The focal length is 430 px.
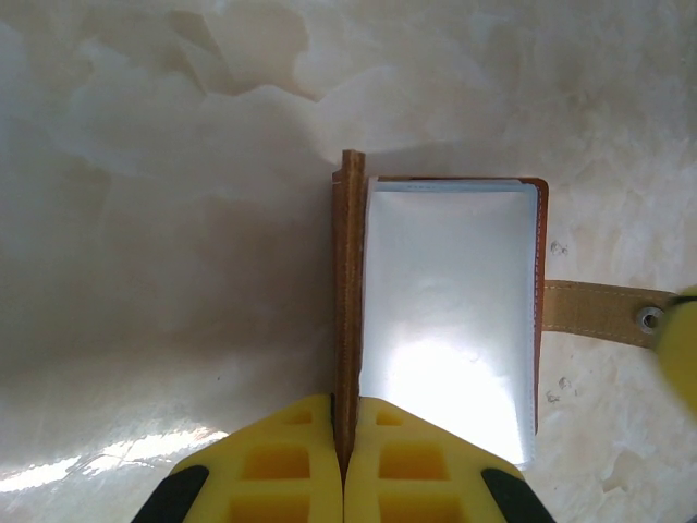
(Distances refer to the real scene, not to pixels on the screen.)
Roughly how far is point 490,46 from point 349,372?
153 millimetres

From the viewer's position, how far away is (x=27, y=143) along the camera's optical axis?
0.323 ft

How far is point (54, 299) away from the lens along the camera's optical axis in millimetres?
105

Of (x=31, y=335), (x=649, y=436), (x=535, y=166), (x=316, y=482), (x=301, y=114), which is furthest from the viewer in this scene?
(x=649, y=436)

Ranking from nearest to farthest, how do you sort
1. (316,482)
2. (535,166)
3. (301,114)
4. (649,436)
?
(316,482) → (301,114) → (535,166) → (649,436)

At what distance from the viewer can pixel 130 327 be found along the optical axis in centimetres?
11.4

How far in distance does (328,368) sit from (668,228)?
0.237m

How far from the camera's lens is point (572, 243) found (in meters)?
0.209

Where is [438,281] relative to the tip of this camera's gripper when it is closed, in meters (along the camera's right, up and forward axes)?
(0.029, 0.029, 0.036)

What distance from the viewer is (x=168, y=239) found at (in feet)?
0.381

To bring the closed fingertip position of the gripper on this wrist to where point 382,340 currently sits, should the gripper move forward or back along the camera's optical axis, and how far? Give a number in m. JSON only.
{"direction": "forward", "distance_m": 0.032}

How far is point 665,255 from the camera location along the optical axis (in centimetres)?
25.8

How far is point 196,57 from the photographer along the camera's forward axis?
0.114m

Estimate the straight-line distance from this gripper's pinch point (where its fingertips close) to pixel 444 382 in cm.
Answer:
5.0

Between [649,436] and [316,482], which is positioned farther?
[649,436]

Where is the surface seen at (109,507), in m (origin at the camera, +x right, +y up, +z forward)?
(-0.064, -0.066, 0.116)

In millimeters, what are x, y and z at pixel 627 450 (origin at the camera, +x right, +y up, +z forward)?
(177, -115, 262)

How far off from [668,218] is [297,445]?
28.0cm

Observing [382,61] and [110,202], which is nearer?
[110,202]

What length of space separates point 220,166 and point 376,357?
0.071m

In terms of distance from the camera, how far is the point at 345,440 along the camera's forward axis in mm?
69

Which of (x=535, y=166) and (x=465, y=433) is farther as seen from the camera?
(x=535, y=166)

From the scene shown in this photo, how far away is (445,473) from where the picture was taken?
63mm

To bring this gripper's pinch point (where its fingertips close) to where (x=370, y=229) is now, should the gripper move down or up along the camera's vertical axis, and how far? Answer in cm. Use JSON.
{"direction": "up", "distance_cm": 4.4}

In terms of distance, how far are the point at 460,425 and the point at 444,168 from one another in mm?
91

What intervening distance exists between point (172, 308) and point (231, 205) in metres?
0.033

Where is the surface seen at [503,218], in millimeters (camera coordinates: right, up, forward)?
(51, 15, 134)
